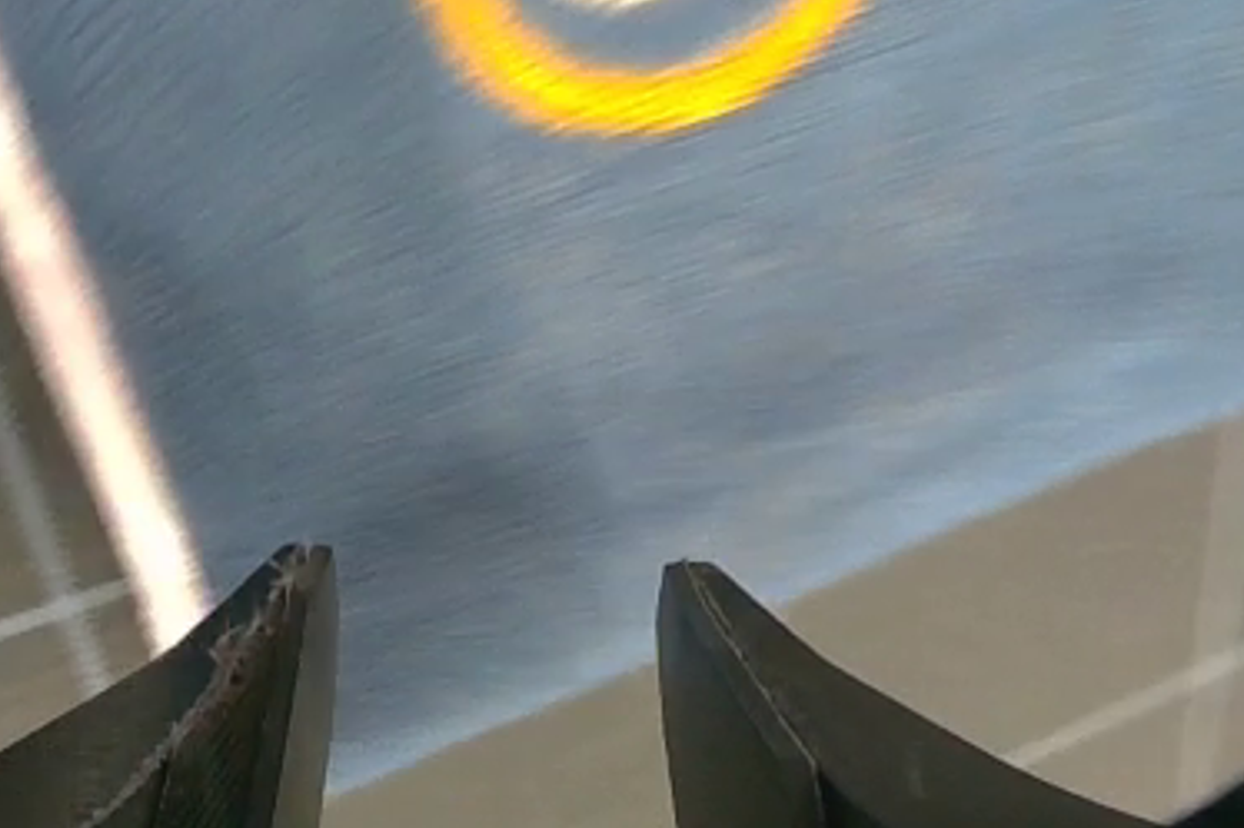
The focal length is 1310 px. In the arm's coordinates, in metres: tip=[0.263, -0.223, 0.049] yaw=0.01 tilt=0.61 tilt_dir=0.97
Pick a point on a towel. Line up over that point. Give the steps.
Towel: at (789, 187)
Where the gripper would land: (443, 525)
Offset right in the picture ≈ 0.048 m
Offset up in the picture ≈ 0.039 m
Picture right, in the arm's axes = (cos(yaw), sin(yaw)) = (cos(0.01), sin(0.01)) = (1.000, 0.010)
Picture up, in the arm's axes = (-sin(yaw), cos(yaw)) = (-0.010, 1.000)
Move = offset right × picture right + offset up × picture up = 0.048 × (1.000, 0.010) + 0.039 × (-0.010, 1.000) = (0.048, 0.039) m
Goal = tip + move = (0.263, -0.223) + (0.048, 0.039) = (0.311, -0.184) m
Length of the move = √(0.048² + 0.039²) = 0.062 m
Lined up before moving (within 0.02 m)? 0.062 ≥ 0.02, so no
